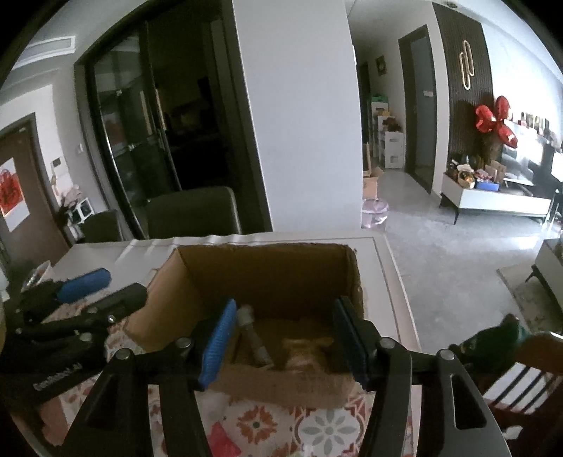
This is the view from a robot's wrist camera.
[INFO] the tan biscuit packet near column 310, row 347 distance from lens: 0.26 meters
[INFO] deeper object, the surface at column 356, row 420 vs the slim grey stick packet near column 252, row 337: The slim grey stick packet near column 252, row 337
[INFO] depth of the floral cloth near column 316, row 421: 0.20 meters
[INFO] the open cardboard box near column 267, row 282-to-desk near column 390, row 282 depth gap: 0.08 meters
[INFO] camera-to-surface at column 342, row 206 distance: 1.32 meters
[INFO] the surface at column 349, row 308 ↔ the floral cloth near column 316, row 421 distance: 0.21 meters
